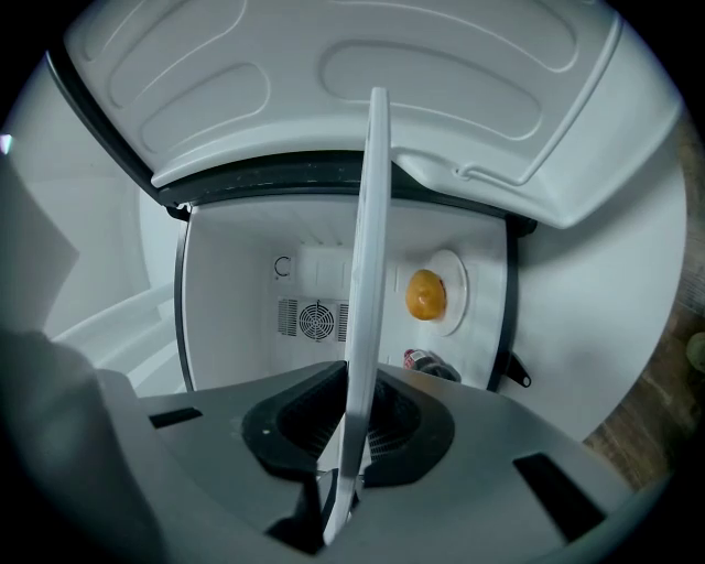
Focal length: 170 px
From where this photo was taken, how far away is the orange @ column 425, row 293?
25.7 cm

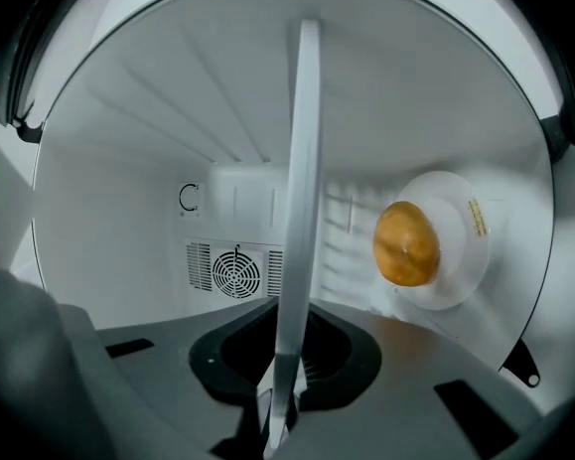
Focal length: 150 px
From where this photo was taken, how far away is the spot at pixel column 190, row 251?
23.7 cm

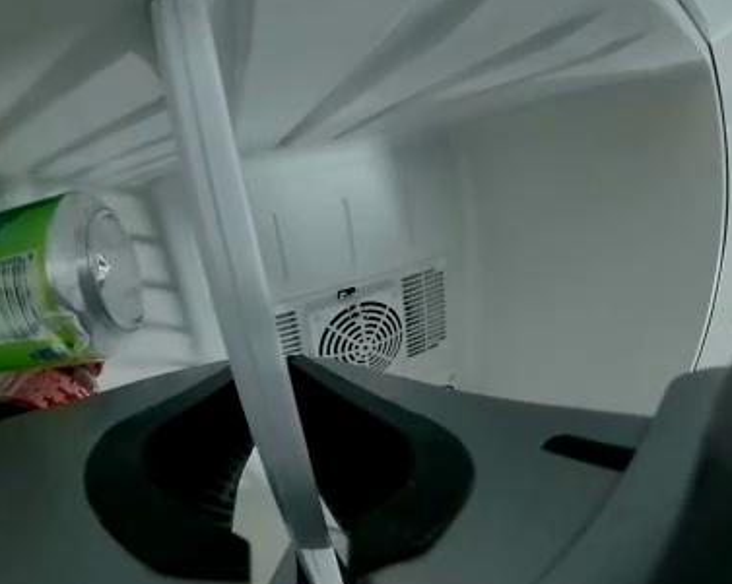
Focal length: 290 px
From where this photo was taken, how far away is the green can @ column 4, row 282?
4.4 cm

